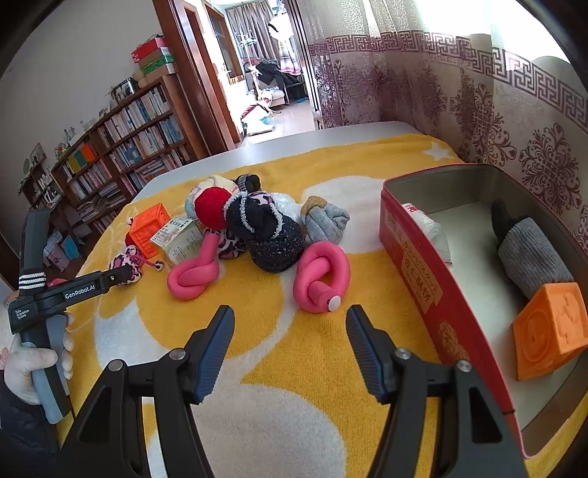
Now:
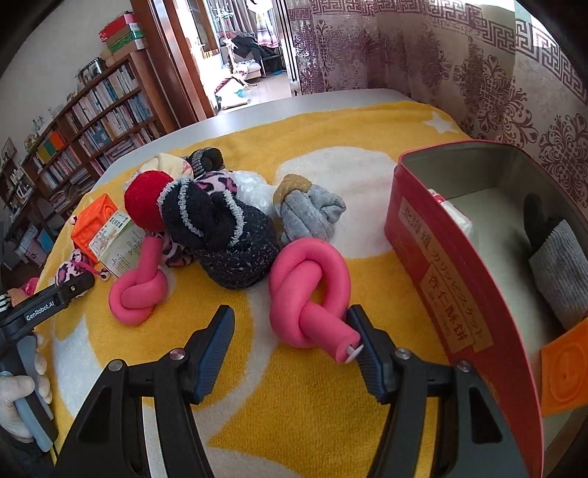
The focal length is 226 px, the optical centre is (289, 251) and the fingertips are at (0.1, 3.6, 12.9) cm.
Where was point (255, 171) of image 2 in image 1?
[287, 193]
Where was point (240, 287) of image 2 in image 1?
[276, 269]
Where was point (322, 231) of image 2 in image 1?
[333, 234]
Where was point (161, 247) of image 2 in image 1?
[217, 242]
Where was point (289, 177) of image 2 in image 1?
[311, 198]
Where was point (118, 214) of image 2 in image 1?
[178, 218]
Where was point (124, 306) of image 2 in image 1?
[181, 284]
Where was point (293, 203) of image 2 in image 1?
[314, 214]
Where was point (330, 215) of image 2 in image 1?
[338, 223]
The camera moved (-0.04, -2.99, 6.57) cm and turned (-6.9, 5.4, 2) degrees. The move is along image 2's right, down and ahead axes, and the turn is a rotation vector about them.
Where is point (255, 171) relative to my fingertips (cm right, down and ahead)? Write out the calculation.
In image 1: (287, 193)
Lens distortion: small
Without the rotation = (287, 193) rotated by (6.9, -5.4, -2) degrees = (262, 163)
Parallax in y = 163 - 171 = -8 px, too small to triangulate
Depth ≈ 22.1 cm
Right of the camera ≈ -3.5 cm
Down from the camera ≈ -8.3 cm
From the fingertips = (right, down, depth) - fingertips = (-3.5, -8.3, 22.1) - (0.1, 3.6, 12.9) = (-3.6, -11.9, 9.2) cm
Between the fingers? no
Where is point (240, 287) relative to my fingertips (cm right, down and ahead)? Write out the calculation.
In image 1: (276, 269)
Lens distortion: small
Without the rotation = (276, 269) rotated by (6.9, -5.4, -2) degrees = (255, 243)
Parallax in y = 243 - 287 = -44 px
Pixels from centre = 243 - 251 = -8 px
Depth = (focal length * move down - pixels from centre * move ahead) / parallax = (226 * (-2.99) - (-8) * 6.57) / (-44) = (-675.74 - (-52.56)) / (-44) = -623.18 / (-44) = 14.2 cm
Right of the camera = (x - centre x) * depth / focal length = (240 - 289) * 14.2 / 226 = -3.1 cm
Down from the camera = (y - centre y) * depth / focal length = (287 - 251) * 14.2 / 226 = 2.3 cm
From the fingertips = (right, down, depth) - fingertips = (-3.1, 2.3, 14.2) - (0.1, 3.6, 12.9) = (-3.2, -1.3, 1.3) cm
Between the fingers? no
